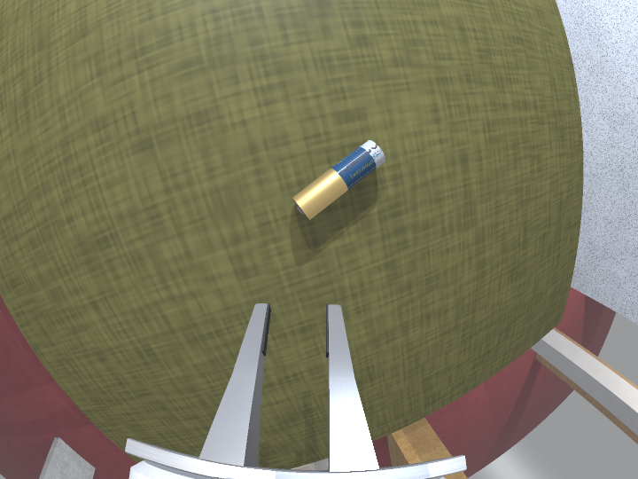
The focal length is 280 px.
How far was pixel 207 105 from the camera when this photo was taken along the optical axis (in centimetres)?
15.4

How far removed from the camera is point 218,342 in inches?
8.08

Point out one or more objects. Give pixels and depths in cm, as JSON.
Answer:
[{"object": "battery", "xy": [338, 179], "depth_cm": 17.2}]

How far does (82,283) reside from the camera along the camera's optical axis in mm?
162

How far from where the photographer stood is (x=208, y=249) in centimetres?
18.2

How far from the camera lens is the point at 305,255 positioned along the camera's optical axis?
7.92 inches

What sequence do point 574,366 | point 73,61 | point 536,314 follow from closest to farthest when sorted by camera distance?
point 73,61
point 536,314
point 574,366

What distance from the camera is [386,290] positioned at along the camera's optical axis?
22.9 cm

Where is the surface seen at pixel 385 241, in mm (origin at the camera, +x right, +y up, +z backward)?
(51, -2, -214)

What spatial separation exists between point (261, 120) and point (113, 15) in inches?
5.60

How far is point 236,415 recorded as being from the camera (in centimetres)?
7.8

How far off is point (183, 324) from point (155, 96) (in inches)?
6.49

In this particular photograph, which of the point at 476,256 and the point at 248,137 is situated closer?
the point at 248,137

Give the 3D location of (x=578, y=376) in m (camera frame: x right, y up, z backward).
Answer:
(1.071, -0.566, -0.708)

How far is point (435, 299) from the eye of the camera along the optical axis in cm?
24.8

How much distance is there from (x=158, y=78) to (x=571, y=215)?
0.491m

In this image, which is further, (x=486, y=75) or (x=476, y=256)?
(x=476, y=256)

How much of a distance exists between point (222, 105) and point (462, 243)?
226 millimetres
